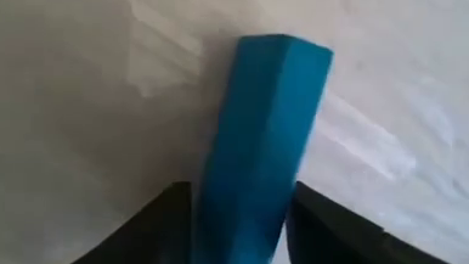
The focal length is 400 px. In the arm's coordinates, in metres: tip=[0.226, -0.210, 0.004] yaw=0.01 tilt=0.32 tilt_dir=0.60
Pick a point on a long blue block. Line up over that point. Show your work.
Long blue block: pixel (281, 63)
Spot straight below the gripper: (235, 206)
Error right in the picture: about 0.003 m
Error up in the picture: about 0.039 m
Picture right, in the arm's axes = (cos(yaw), sin(yaw)) = (cos(0.01), sin(0.01)) = (1.000, 0.010)
Picture up, in the arm's axes = (-sin(yaw), cos(yaw)) = (-0.010, 1.000)
Move = error right * picture right + error up * picture up = 0.003 * (1.000, 0.010) + 0.039 * (-0.010, 1.000) = (0.003, 0.039) m
Goal = tip + move = (0.226, -0.210) + (0.003, 0.039) = (0.229, -0.171) m
Distance to move = sqrt(0.003^2 + 0.039^2) = 0.039 m
Lined up already (within 0.02 m)? 0.039 >= 0.02, so no
